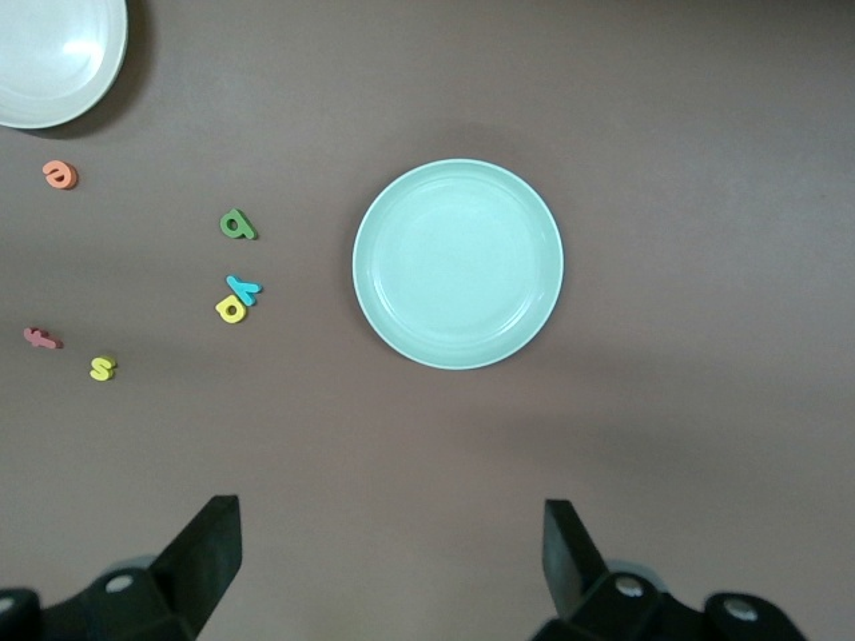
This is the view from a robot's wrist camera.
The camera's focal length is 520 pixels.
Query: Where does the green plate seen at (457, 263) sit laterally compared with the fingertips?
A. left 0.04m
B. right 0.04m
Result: B
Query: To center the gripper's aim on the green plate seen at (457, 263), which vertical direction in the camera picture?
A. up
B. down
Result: A
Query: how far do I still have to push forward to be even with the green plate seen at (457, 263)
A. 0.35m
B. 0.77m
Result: A
